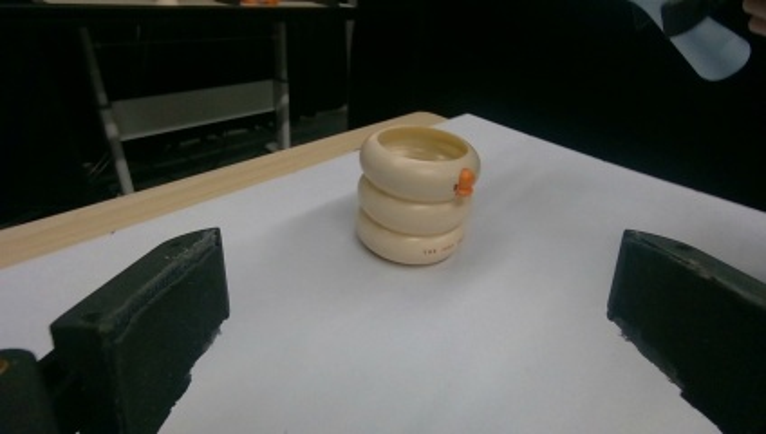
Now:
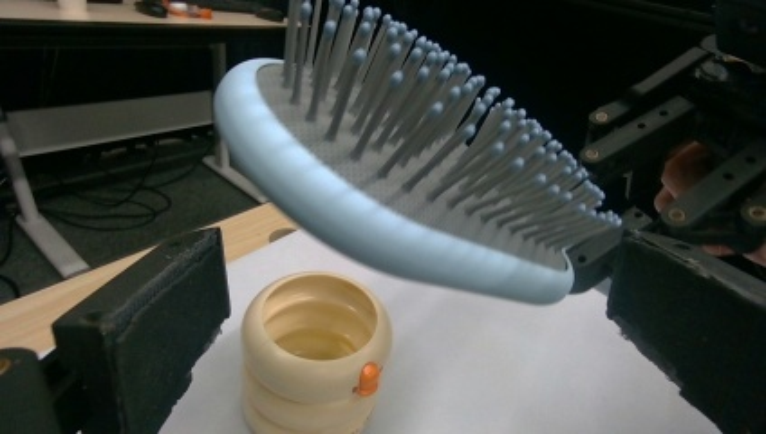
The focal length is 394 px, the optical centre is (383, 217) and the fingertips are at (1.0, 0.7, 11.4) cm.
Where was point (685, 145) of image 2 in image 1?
out of view
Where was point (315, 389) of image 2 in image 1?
[423, 184]
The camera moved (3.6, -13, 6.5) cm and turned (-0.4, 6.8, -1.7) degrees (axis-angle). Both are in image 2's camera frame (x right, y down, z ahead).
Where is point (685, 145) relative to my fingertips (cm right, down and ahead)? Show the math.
In image 1: out of view, so can't triangulate
Depth ≈ 17.3 cm
Right of the camera ≈ 13.5 cm
Down from the camera ≈ -3.2 cm
Offset = (right, down, depth) - fingertips = (13.5, -3.2, 17.3) - (1.0, 0.7, 11.4) = (12.5, -3.9, 5.9) cm
Between the fingers? no
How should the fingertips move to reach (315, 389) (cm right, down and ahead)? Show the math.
In image 1: (423, 184)
Lens distortion: small
Corrected for the turn = (423, 184) rotated by (0.4, -6.8, 1.7) degrees = (377, 182)
Shift in y = 182 - 389 = -207 px
Pixels from centre = 182 - 217 = -35 px
Depth = (focal length · move down - pixels from centre · move ahead) / shift = (394 · (-13) - (-35) · 6.5) / (-207) = (-5122 - (-227.5)) / (-207) = -4894.5 / (-207) = 23.6 cm
Right of the camera = (x - centre x) · depth / focal length = (315 - 383) · 23.6 / 394 = -4.1 cm
Down from the camera = (y - centre y) · depth / focal length = (389 - 217) · 23.6 / 394 = 10.3 cm
Offset = (right, down, depth) - fingertips = (-4.1, 10.3, 23.6) - (1.0, 0.7, 11.4) = (-5.1, 9.6, 12.2) cm
Between the fingers? no
